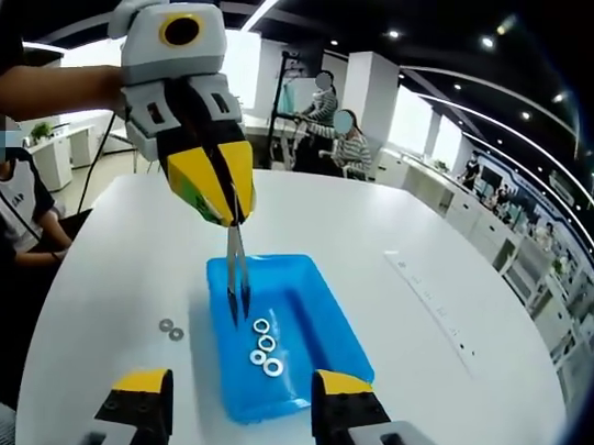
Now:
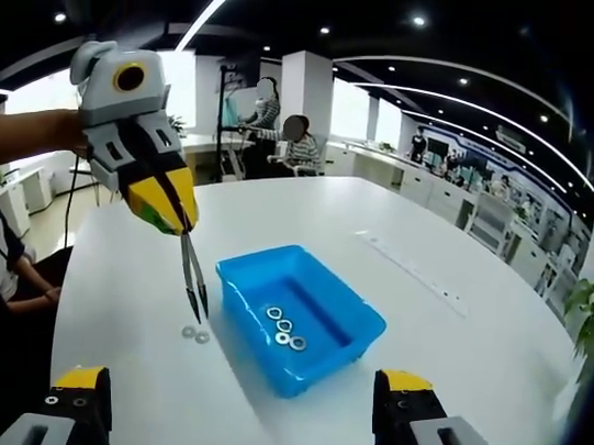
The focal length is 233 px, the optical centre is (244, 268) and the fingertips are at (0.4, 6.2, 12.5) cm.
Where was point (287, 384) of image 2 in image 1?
[242, 409]
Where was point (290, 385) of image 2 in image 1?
[245, 411]
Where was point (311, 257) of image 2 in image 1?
[318, 273]
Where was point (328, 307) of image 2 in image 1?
[322, 334]
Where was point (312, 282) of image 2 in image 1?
[313, 302]
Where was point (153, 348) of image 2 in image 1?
[127, 334]
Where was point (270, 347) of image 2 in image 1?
[240, 364]
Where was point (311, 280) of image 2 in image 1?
[313, 299]
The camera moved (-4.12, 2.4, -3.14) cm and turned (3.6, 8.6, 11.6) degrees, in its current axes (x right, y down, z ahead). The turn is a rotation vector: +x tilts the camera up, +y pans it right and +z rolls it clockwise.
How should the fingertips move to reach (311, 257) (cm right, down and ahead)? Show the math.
Match in image 1: (318, 273)
Lens distortion: small
Corrected for the turn = (318, 273) rotated by (-3.6, -8.6, -11.6) degrees = (282, 276)
Parallax in x = 282 - 311 = -29 px
Pixels from centre = 282 - 244 = 38 px
Depth = (focal length * move right - pixels from centre * move ahead) / parallax = (233 * (-4.12) - 38 * (-3.14)) / (-29) = (-959.96 - (-119.32)) / (-29) = -840.64 / (-29) = 29.0 cm
Right of the camera ≈ 8.5 cm
Down from the camera ≈ -1.4 cm
From the fingertips = (right, down, depth) - fingertips = (8.5, -1.4, 29.0) - (0.4, 6.2, 12.5) = (8.1, -7.6, 16.5) cm
Between the fingers? no
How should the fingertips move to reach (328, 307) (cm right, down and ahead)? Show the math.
Match in image 1: (322, 334)
Lens distortion: small
Corrected for the turn = (322, 334) rotated by (-3.6, -8.6, -11.6) degrees = (299, 334)
Parallax in x = 299 - 328 = -29 px
Pixels from centre = 299 - 244 = 55 px
Depth = (focal length * move right - pixels from centre * move ahead) / parallax = (233 * (-4.12) - 55 * (-3.14)) / (-29) = (-959.96 - (-172.7)) / (-29) = -787.26 / (-29) = 27.1 cm
Right of the camera ≈ 10.3 cm
Down from the camera ≈ 4.7 cm
From the fingertips = (right, down, depth) - fingertips = (10.3, 4.7, 27.1) - (0.4, 6.2, 12.5) = (9.9, -1.5, 14.6) cm
Between the fingers? no
